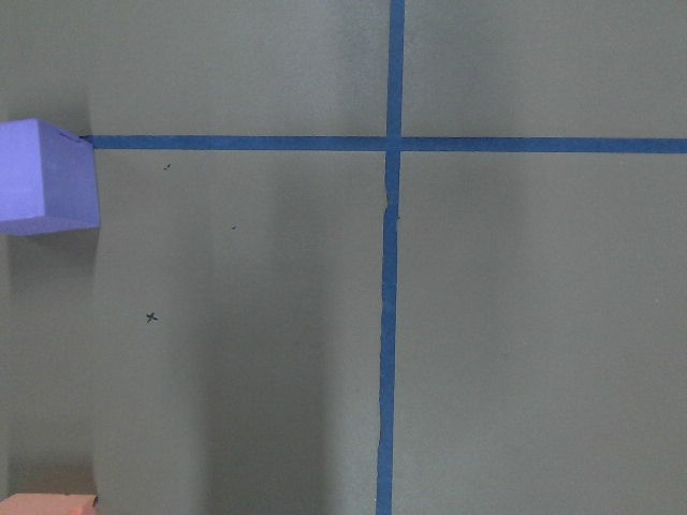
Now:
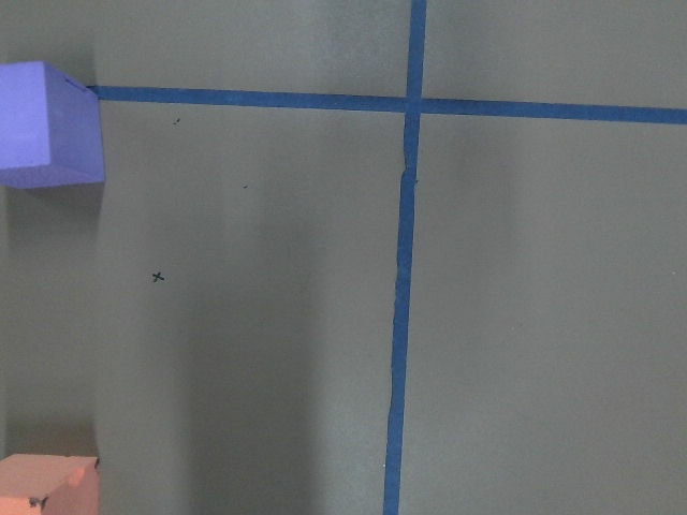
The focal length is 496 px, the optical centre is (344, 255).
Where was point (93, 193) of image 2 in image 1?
[90, 238]
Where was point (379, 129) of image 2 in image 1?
[361, 168]
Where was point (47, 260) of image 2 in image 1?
[46, 303]
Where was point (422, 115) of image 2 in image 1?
[402, 153]
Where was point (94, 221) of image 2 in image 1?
[91, 265]
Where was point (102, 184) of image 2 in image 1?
[97, 229]
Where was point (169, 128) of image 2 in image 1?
[160, 173]
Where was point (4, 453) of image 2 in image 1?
[7, 492]
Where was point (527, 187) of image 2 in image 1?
[508, 219]
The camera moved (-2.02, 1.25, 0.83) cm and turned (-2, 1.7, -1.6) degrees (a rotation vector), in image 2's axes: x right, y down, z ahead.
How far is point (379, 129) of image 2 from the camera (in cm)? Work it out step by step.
Same point in image 1: (361, 168)
Lens distortion: small
Without the rotation = (361, 168) rotated by (2, -1.7, 1.6) degrees = (349, 150)
Parallax in x = 349 − 379 = -30 px
Pixels from centre = 349 − 344 = 5 px
Depth = (focal length × move right − pixels from centre × move ahead) ÷ parallax = (496 × (-2.02) − 5 × 0.83) ÷ (-30) = (-1001.92 − 4.15) ÷ (-30) = -1006.07 ÷ (-30) = 33.5 cm
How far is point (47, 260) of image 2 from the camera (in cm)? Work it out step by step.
Same point in image 1: (46, 303)
Lens distortion: small
Without the rotation = (46, 303) rotated by (2, -1.7, 1.6) degrees = (25, 278)
Parallax in x = 25 − 47 = -22 px
Pixels from centre = 25 − 344 = -319 px
Depth = (focal length × move right − pixels from centre × move ahead) ÷ parallax = (496 × (-2.02) − (-319) × 0.83) ÷ (-22) = (-1001.92 − (-264.77)) ÷ (-22) = -737.15 ÷ (-22) = 33.5 cm
